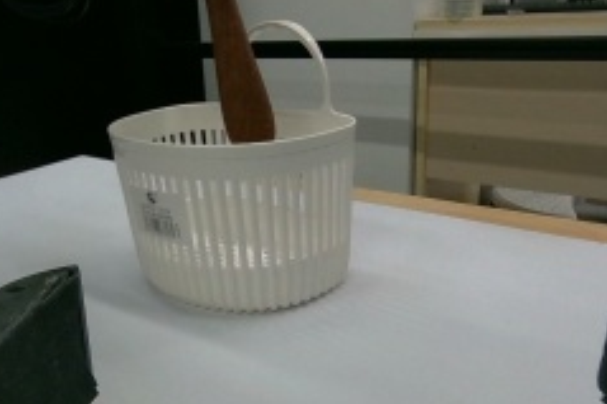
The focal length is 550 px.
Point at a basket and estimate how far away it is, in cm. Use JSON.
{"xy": [240, 207], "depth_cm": 29.4}
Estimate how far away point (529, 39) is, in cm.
102.8
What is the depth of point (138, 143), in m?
0.296
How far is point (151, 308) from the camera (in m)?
0.336
